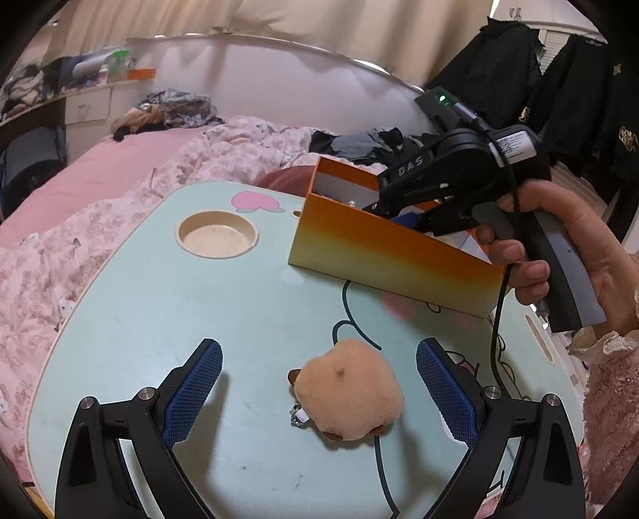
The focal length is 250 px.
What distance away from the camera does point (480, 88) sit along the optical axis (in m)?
0.682

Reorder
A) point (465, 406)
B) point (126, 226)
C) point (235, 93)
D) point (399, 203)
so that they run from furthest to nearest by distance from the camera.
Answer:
point (235, 93) > point (126, 226) > point (399, 203) > point (465, 406)

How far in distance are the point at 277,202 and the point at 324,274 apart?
128 mm

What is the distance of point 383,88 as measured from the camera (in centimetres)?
106.9

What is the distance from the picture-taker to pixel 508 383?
0.173 metres

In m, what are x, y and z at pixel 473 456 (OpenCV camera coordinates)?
(0.040, 0.048, 0.041)

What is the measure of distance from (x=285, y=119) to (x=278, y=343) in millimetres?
1359

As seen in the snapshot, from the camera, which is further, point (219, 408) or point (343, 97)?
point (343, 97)

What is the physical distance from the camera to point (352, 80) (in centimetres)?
103.7

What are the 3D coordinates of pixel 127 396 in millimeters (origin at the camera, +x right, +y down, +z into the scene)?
(-102, 66, 88)

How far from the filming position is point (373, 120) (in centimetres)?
119.6

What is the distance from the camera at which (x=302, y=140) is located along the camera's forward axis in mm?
930

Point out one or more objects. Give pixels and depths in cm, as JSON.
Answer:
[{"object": "mint lap table", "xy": [160, 300], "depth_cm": 14.1}, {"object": "orange cardboard box", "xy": [383, 256], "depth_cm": 19.0}, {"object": "tan plush toy", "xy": [348, 391], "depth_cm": 10.7}]

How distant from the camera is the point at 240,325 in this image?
150mm

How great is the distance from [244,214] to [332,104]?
124.0 centimetres

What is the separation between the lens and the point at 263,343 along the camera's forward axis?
146 mm

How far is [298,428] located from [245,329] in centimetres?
7.0

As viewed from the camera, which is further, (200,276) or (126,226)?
(126,226)
